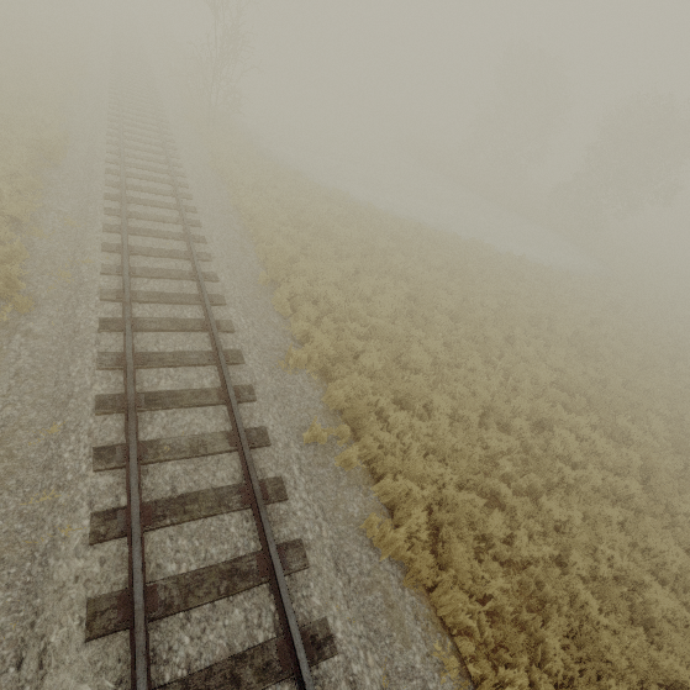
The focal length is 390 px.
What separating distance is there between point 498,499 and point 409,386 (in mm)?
2998

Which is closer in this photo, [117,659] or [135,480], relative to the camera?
[117,659]

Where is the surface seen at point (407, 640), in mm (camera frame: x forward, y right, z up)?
(5248, 828, -3851)

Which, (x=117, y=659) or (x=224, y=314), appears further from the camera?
(x=224, y=314)

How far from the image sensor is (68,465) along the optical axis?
5414 mm

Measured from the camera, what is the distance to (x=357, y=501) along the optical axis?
660 centimetres

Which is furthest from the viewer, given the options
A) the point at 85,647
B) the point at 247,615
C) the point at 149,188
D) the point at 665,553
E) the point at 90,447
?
the point at 149,188

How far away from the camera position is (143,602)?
4.34 meters

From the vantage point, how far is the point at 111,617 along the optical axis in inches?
169

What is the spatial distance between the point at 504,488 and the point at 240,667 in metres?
5.83

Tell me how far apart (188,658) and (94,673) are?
0.86m

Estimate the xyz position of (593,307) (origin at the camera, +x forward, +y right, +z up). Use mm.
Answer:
(19203, 12214, 1838)

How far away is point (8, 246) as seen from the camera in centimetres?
828

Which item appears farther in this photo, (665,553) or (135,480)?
(665,553)

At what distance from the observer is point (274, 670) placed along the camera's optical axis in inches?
173

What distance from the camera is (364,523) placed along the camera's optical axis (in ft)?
20.3

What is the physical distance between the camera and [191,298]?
8.97 m

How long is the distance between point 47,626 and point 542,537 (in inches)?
304

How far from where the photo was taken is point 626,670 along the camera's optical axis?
604 centimetres

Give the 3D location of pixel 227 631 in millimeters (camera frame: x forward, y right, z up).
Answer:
(4573, -1323, -3237)

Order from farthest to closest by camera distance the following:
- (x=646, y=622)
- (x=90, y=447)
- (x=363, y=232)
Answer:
1. (x=363, y=232)
2. (x=646, y=622)
3. (x=90, y=447)
